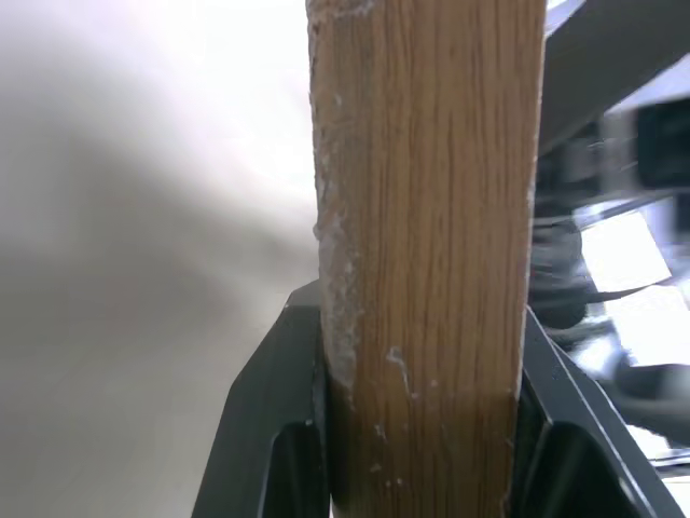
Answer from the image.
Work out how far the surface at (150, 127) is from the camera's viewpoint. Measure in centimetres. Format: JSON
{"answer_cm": 15.6}
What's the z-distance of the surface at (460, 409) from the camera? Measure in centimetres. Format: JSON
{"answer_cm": 5.7}
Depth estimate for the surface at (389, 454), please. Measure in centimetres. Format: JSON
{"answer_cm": 5.8}
